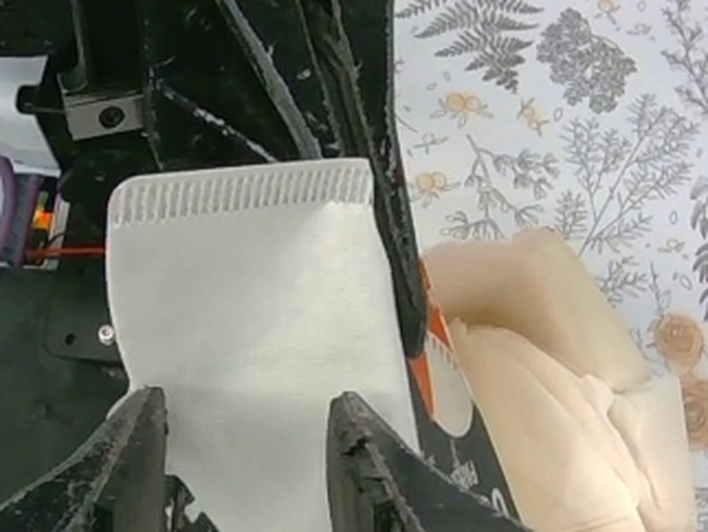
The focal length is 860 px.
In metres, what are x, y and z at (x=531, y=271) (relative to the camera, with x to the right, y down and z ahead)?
(0.073, 0.003, 0.369)

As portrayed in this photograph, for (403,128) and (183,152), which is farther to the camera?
(403,128)

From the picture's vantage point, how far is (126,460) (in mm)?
107

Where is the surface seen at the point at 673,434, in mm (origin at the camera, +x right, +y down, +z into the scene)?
(121, 64, 338)

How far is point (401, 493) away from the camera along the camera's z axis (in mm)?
98

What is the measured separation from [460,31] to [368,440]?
47.0cm

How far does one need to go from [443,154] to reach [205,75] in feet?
1.139

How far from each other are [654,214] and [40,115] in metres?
0.344

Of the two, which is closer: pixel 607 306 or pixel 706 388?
pixel 607 306

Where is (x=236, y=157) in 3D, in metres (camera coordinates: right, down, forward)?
(-0.026, -0.023, 0.186)

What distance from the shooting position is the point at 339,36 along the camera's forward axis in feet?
0.523

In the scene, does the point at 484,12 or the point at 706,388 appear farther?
the point at 484,12

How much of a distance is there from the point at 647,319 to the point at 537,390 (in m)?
0.144

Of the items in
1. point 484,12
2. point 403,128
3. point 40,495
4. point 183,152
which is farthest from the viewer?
point 484,12

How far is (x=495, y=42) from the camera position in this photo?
0.551 meters

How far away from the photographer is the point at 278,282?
14.9 centimetres

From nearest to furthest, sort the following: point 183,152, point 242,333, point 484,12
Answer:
1. point 242,333
2. point 183,152
3. point 484,12

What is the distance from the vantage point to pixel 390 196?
15.7 centimetres

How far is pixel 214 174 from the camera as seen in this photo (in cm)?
14.4

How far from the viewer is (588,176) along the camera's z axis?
1.703ft

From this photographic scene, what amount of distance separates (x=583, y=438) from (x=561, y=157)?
0.714 feet

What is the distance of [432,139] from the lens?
521 millimetres

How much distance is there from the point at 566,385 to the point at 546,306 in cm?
3.4
